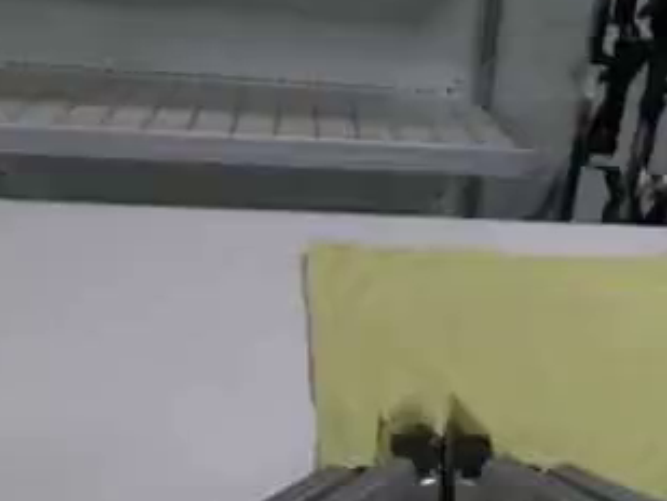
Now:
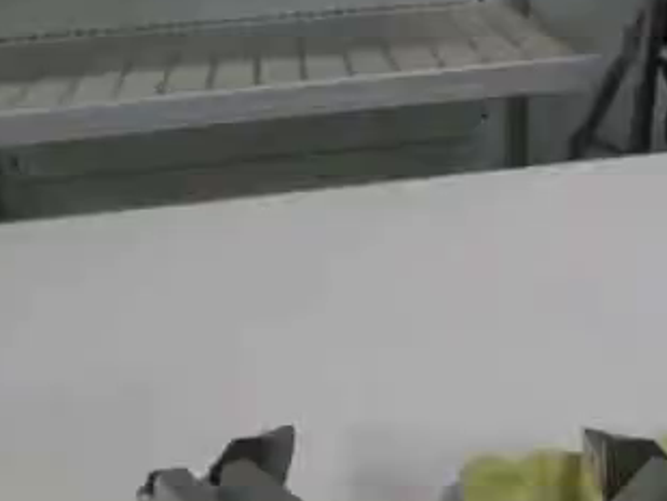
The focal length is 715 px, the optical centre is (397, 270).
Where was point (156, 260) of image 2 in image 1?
[105, 241]
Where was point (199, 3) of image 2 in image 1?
[197, 58]
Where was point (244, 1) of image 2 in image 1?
[238, 62]
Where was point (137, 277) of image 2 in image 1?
[86, 251]
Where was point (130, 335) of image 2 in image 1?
[71, 288]
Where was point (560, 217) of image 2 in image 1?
[438, 255]
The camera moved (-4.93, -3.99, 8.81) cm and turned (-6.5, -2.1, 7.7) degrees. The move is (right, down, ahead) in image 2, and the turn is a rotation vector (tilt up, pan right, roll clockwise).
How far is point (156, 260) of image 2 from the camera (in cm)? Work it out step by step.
In image 1: (105, 241)
Lens distortion: small
With the camera's turn undone = (105, 241) rotated by (6.5, 2.1, -7.7) degrees = (126, 198)
Shift in y = 198 - 260 = -62 px
Pixels from centre = 198 - 270 = -72 px
Depth = (focal length * move down - pixels from centre * move ahead) / shift = (715 * (-3.99) - (-72) * 8.81) / (-62) = (-2852.85 - (-634.32)) / (-62) = -2218.53 / (-62) = 35.8 cm
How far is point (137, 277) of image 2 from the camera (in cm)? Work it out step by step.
In image 1: (86, 251)
Lens distortion: small
With the camera's turn undone = (86, 251) rotated by (6.5, 2.1, -7.7) degrees = (110, 210)
Shift in y = 210 - 277 = -67 px
Pixels from centre = 210 - 270 = -60 px
Depth = (focal length * move down - pixels from centre * move ahead) / shift = (715 * (-3.99) - (-60) * 8.81) / (-67) = (-2852.85 - (-528.6)) / (-67) = -2324.25 / (-67) = 34.7 cm
